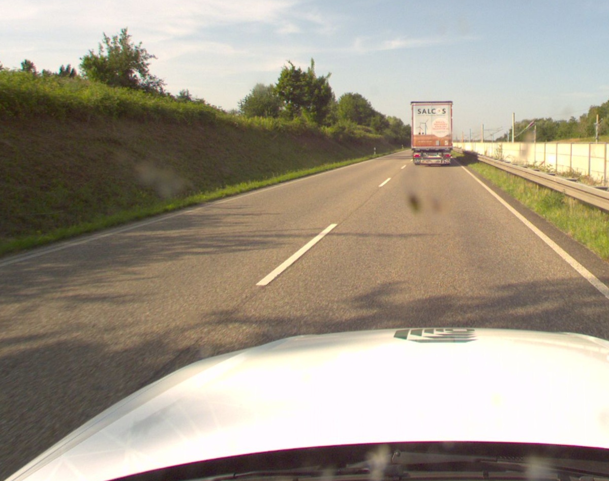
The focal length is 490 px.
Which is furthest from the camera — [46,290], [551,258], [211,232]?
[211,232]

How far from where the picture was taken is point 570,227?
24.3ft

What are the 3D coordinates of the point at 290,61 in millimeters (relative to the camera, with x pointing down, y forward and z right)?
(-15287, 42711, -1151)

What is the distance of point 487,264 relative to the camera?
230 inches

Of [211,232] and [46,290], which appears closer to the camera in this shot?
[46,290]

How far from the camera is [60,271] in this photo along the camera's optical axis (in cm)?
698

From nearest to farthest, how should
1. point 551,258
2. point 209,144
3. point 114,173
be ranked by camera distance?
point 551,258
point 114,173
point 209,144

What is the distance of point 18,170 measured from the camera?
13680 millimetres

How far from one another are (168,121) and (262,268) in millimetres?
18520

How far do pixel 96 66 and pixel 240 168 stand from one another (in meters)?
21.3

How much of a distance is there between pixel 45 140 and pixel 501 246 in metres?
13.9

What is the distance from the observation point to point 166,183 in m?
18.1

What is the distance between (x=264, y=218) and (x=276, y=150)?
22.5 m

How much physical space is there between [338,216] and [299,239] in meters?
2.23

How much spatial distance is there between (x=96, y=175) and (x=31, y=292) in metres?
10.1

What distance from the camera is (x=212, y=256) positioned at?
727cm

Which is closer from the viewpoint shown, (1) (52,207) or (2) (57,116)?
(1) (52,207)

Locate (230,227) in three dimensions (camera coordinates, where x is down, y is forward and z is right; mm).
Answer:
(-276, 9688, -1229)

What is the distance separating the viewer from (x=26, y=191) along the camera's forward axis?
13169 mm

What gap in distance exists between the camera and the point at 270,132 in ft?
119

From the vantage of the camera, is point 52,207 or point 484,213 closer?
point 484,213

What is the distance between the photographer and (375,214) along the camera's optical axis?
10367 mm

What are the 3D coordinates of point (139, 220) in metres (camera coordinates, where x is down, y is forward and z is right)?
(-0.48, 10.99, -3.09)
